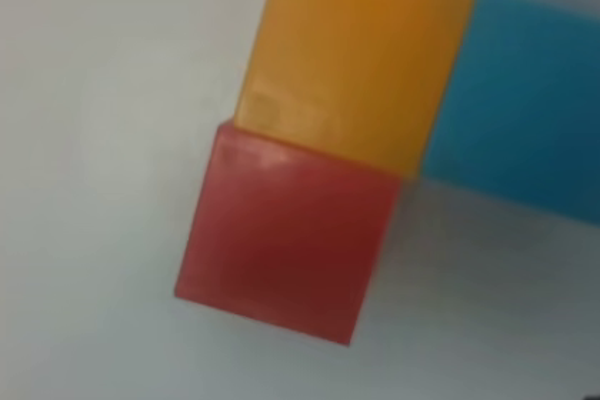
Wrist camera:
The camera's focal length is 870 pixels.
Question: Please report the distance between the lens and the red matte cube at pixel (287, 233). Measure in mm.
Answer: 187

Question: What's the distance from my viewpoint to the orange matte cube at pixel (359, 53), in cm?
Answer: 17.7

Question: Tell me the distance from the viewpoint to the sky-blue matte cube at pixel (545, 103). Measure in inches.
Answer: 7.0

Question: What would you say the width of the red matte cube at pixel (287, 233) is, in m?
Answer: 0.040

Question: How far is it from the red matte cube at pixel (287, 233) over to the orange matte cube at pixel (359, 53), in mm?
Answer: 41

